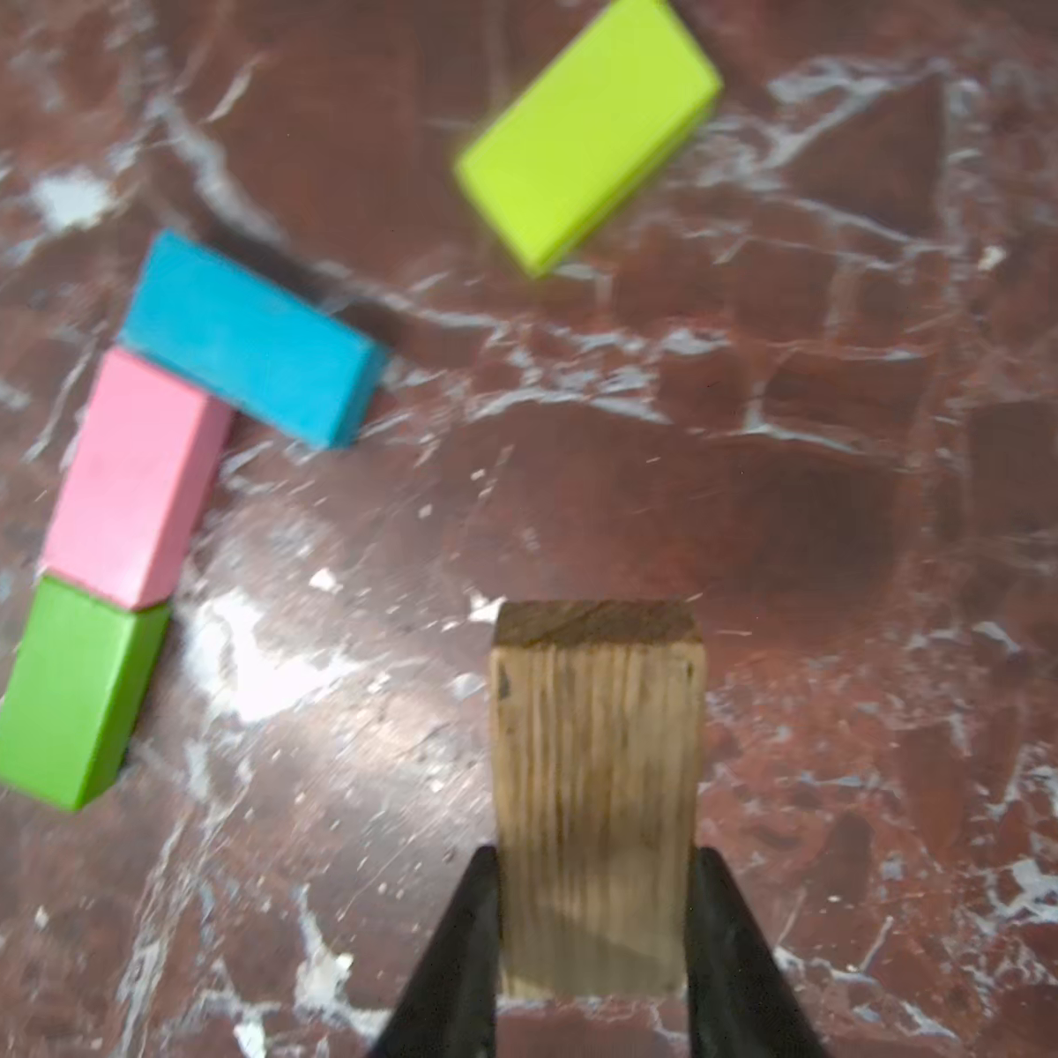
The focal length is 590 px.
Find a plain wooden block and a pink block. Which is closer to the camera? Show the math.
Plain wooden block: at (596, 677), depth: about 7.9 cm
Pink block: at (155, 428), depth: about 15.7 cm
Compare the depths: 7.9 < 15.7
Answer: plain wooden block
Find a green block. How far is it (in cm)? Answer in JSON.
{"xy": [607, 112], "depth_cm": 14.6}
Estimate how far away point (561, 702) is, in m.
0.080
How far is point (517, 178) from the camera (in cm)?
14.9
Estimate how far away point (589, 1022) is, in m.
0.194
